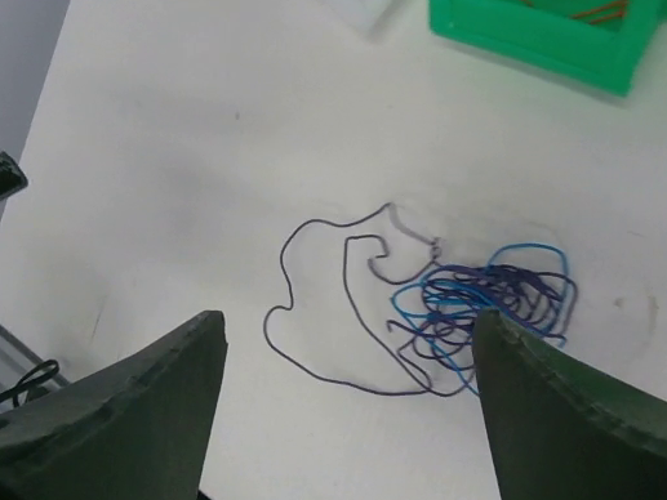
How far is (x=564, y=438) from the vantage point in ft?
0.28

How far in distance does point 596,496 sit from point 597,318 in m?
0.23

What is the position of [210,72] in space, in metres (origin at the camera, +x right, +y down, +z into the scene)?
(-0.102, -0.147, 0.459)

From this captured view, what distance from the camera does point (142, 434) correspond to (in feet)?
0.30

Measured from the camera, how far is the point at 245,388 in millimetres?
401

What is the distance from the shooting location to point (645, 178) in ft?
0.92

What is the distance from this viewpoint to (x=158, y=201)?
0.47 meters

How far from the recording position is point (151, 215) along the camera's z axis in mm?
477

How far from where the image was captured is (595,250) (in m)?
0.29

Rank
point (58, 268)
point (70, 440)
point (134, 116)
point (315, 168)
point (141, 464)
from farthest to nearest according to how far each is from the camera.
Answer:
1. point (58, 268)
2. point (134, 116)
3. point (315, 168)
4. point (141, 464)
5. point (70, 440)

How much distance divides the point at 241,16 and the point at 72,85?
8.85 inches

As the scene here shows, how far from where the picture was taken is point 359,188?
1.213 feet

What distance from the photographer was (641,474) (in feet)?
0.20

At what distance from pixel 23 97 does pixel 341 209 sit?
47.1 cm

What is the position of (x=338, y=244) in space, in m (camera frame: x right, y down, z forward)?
(0.002, -0.005, 0.374)

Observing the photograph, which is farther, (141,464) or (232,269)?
(232,269)

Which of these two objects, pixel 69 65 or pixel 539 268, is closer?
pixel 539 268

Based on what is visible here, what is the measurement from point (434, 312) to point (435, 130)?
11.3cm

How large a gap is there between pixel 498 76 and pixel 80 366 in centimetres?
42.8

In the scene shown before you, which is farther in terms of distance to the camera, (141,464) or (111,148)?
(111,148)

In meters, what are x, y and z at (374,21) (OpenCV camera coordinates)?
(0.025, -0.147, 0.352)

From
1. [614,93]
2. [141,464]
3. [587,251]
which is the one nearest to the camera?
[141,464]

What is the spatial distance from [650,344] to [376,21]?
24.8 centimetres
